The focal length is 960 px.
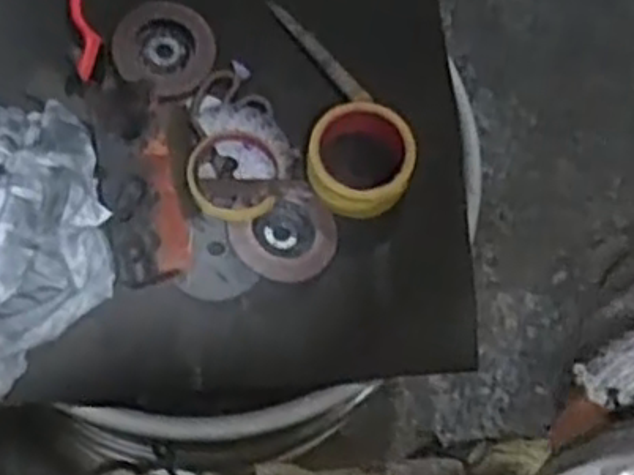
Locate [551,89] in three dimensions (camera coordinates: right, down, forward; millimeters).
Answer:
(317, -202, 1320)

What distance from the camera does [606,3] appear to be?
52.78 inches

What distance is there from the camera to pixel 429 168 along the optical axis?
2.665 feet

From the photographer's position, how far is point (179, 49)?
0.856 metres

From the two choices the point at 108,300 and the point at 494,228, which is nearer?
the point at 108,300

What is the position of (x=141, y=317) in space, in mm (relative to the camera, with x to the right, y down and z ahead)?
(-146, 67, 791)

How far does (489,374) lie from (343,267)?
0.461 metres

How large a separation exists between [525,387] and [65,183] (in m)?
0.703

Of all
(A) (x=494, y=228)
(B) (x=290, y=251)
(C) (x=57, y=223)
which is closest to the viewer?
(C) (x=57, y=223)

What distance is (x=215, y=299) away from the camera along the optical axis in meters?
0.801

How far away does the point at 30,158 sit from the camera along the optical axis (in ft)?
2.413

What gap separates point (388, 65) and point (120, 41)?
0.244 m

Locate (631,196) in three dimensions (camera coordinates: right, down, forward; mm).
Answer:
(416, -55, 1302)

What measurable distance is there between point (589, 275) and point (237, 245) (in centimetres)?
63.9

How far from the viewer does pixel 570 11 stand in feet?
4.384

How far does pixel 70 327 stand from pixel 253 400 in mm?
162

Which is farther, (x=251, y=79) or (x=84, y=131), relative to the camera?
(x=251, y=79)

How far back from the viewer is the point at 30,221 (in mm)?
736

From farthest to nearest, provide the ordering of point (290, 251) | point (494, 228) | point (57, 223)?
point (494, 228) → point (290, 251) → point (57, 223)

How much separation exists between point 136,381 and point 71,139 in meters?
0.205

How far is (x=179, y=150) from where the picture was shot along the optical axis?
0.806 metres

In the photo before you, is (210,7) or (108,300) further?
(210,7)

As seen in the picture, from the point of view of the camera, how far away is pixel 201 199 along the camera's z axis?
0.803 metres
